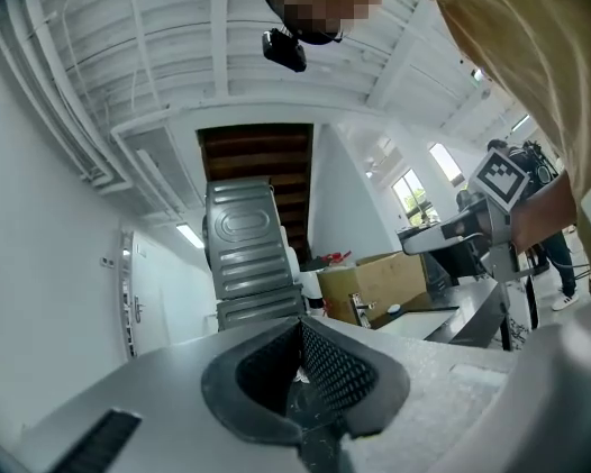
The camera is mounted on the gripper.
Let me know the depth of point [396, 128].
1.71 m
How far does the camera sit from point [209, 121]?
1.28 m
Looking at this photo, what's the depth of point [300, 193]?
2.29 m
Checking: how far is point [237, 88] from my camera right now?
1.25 m
What depth would a depth sensor at the camera report for point [393, 317]?
0.71 m
the depth at point [325, 171]?
2.00 m
depth from camera for point [279, 261]
1.06 m
